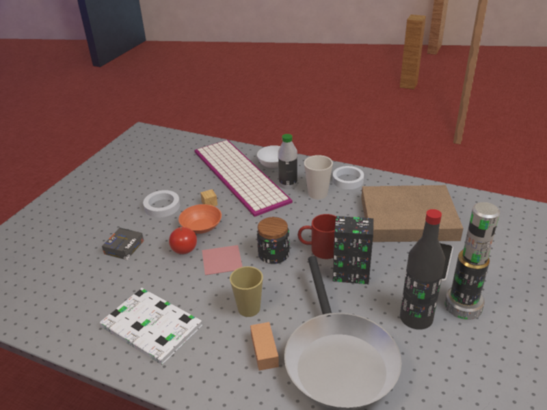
The image puts the can at <468, 281> at a depth of 1.2 m.
In this image, the depth of the jar at <273, 240> is roughly 1.4 m.
How much farther the bowl at <269, 156> is than the spot at <499, 384> from the camera: 0.7 m.
